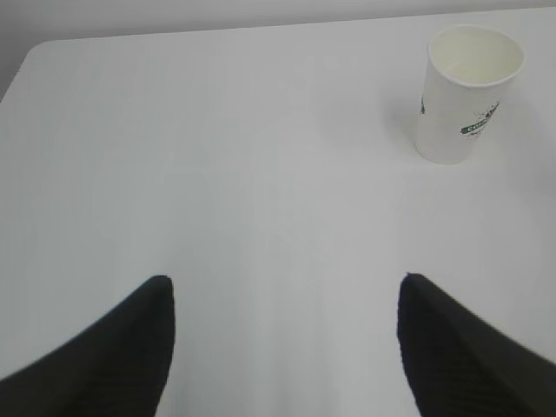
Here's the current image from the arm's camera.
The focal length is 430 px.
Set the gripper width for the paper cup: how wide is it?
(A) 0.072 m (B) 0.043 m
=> A
